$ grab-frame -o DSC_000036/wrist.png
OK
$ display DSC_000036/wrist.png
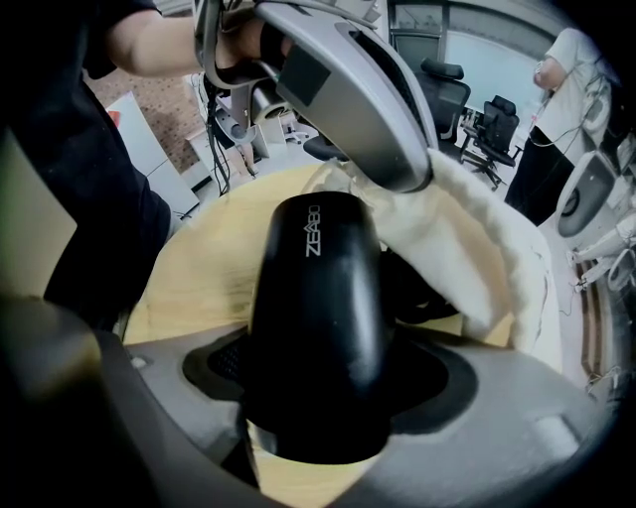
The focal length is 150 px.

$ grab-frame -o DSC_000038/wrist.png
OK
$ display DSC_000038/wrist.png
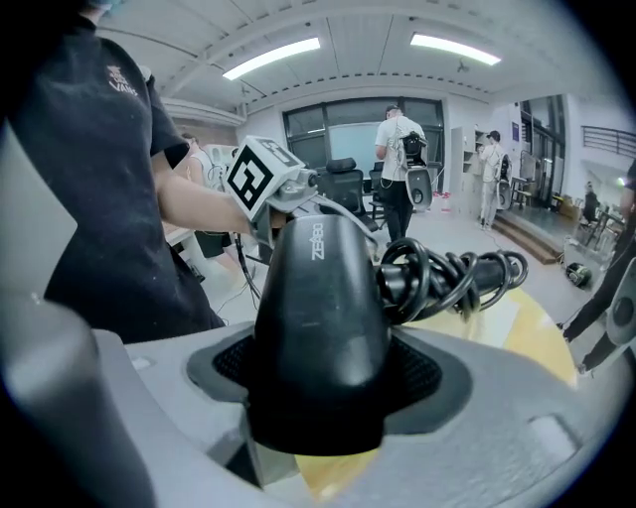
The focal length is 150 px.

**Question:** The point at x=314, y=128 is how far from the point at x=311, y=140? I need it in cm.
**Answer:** Approx. 29 cm.

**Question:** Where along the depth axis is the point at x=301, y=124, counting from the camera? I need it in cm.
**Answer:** Approx. 285 cm.

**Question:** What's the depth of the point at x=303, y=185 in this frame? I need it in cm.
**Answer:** Approx. 18 cm.

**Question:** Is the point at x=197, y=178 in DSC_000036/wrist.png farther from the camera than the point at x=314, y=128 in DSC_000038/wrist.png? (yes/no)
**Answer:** No.

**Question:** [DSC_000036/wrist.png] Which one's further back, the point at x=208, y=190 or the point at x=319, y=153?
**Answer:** The point at x=208, y=190.

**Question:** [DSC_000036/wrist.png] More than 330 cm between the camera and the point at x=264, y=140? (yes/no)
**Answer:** No.

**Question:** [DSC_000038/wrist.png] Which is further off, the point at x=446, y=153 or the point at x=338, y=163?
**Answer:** The point at x=446, y=153.

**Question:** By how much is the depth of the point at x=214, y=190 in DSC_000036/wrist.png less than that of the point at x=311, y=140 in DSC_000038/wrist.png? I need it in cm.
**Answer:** 140 cm.

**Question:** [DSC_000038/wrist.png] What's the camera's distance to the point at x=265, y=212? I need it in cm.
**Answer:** Approx. 16 cm.

